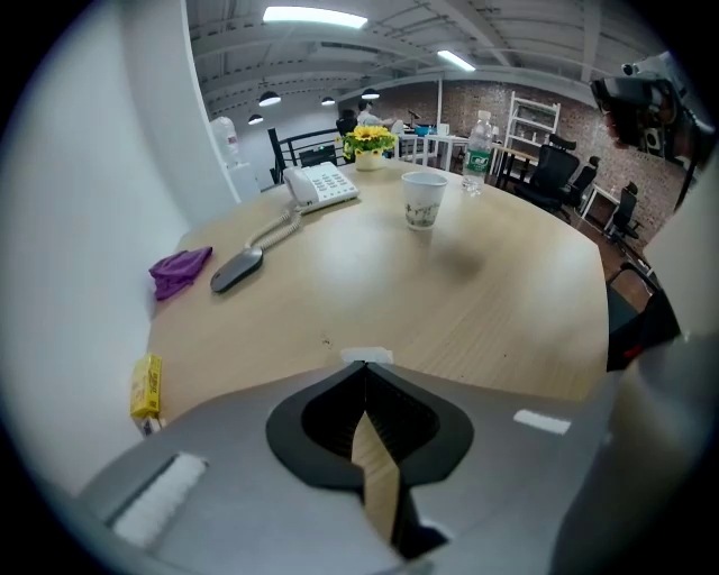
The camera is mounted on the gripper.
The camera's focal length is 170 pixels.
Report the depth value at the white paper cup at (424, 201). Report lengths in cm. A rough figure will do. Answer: Its depth is about 25 cm.
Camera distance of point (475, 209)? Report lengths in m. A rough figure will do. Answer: About 0.34 m.
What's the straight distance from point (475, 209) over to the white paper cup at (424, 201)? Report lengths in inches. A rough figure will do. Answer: roughly 8 in
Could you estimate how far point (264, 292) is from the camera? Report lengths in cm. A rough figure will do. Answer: 23 cm or so.
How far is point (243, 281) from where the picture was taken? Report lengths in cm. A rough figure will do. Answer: About 25 cm from the camera.
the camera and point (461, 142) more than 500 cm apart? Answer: Nope
